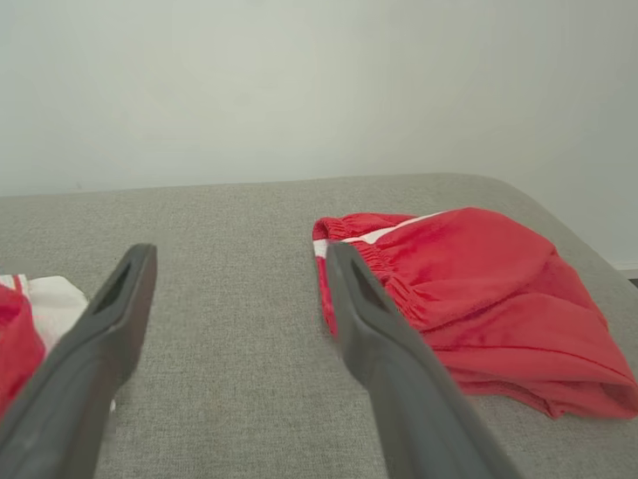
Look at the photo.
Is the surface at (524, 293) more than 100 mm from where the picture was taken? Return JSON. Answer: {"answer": true}
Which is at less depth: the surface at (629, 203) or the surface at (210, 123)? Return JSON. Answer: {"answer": "surface at (210, 123)"}
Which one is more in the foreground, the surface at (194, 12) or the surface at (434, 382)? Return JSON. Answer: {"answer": "surface at (434, 382)"}
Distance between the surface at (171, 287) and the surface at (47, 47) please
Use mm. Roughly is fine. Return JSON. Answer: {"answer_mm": 383}
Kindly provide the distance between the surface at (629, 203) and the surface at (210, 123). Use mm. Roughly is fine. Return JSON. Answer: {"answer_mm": 656}
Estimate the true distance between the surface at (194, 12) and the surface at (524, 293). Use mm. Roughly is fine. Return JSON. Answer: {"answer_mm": 442}
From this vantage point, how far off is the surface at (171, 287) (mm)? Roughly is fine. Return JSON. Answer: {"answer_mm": 295}
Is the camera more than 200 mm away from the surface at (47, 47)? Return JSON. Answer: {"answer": true}
